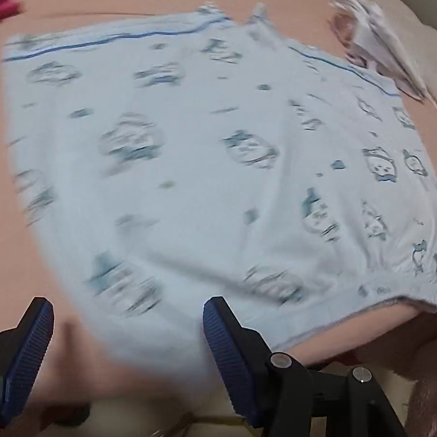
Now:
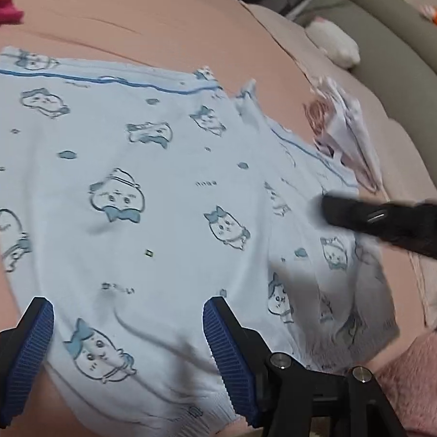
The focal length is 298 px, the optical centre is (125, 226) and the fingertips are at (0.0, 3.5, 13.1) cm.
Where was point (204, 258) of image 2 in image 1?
[227, 181]
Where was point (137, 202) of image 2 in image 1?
[153, 139]
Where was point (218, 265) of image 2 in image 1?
[243, 186]
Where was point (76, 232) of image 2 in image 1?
[95, 176]
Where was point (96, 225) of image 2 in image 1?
[113, 167]
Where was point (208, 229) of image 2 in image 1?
[229, 153]
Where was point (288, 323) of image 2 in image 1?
[332, 241]
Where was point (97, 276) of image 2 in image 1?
[118, 211]
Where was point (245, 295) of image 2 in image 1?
[277, 215]
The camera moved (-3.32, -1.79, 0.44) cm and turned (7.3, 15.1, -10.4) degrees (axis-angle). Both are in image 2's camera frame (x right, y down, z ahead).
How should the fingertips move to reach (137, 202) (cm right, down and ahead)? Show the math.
Match in image 1: (153, 139)
Lens distortion: small
Without the rotation = (153, 139) rotated by (-7.3, -15.1, 10.4) degrees = (86, 178)
Shift in x = 86 - 137 = -51 px
Pixels from centre = 86 - 125 = -39 px
Depth = (focal length × move right - pixels from centre × move ahead) / shift = (298 × (-3.32) - (-39) × 0.44) / (-51) = (-989.36 - (-17.16)) / (-51) = -972.2 / (-51) = 19.1 cm
Right of the camera = (x - centre x) × depth / focal length = (137 - 125) × 19.1 / 298 = 0.8 cm
Down from the camera = (y - centre y) × depth / focal length = (202 - 226) × 19.1 / 298 = -1.5 cm
Offset = (right, down, depth) - fingertips = (0.8, -1.5, 19.1) - (0.0, 3.5, 13.1) = (0.8, -5.0, 6.0) cm
If I closed now, would that point be between the fingertips? no
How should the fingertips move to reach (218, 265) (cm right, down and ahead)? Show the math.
Match in image 1: (243, 186)
Lens distortion: too large to triangulate
Depth ≈ 18.8 cm
Right of the camera ≈ 6.1 cm
Down from the camera ≈ 2.6 cm
Offset = (right, down, depth) - fingertips = (6.1, 2.6, 18.8) - (0.0, 3.5, 13.1) = (6.1, -0.9, 5.7) cm
If I closed now, would that point be between the fingertips? no
